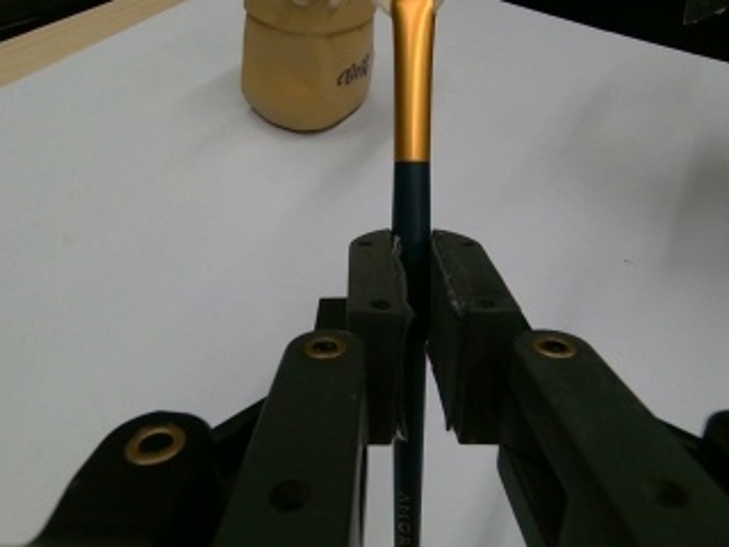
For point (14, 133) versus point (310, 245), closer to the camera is point (310, 245).
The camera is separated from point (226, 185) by 265 millimetres.
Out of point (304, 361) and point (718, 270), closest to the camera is point (304, 361).
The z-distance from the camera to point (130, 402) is 184 millimetres.
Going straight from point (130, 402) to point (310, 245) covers 104 millimetres.
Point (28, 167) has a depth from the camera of 263 millimetres.
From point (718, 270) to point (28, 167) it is 366 millimetres.
